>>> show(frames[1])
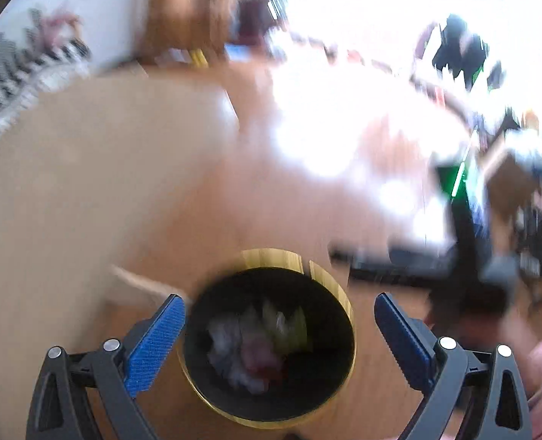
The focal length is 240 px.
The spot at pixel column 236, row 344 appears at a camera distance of 0.399 m.
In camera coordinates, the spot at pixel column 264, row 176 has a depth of 0.830 m.
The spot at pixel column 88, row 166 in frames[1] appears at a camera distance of 0.169 m.
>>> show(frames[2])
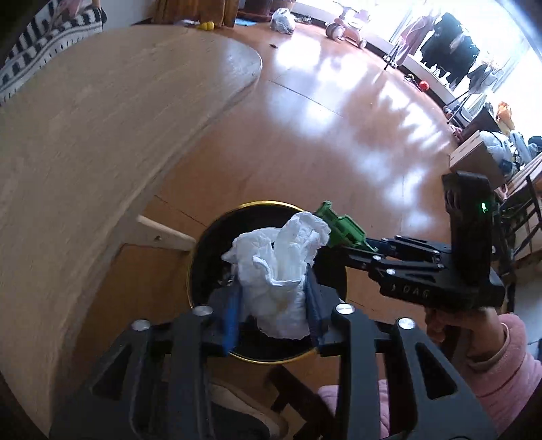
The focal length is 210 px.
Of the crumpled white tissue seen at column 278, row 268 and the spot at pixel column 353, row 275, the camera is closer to the crumpled white tissue seen at column 278, row 268.
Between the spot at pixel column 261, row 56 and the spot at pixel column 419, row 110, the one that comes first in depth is the spot at pixel column 261, row 56.
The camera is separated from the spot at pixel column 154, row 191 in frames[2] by 0.104 m.
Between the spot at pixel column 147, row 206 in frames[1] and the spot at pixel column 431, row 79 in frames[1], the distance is 3.561 m.
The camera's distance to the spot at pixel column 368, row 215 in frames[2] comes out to 0.727 m.
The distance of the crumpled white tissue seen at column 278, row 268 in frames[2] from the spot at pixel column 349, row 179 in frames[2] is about 0.753 m.
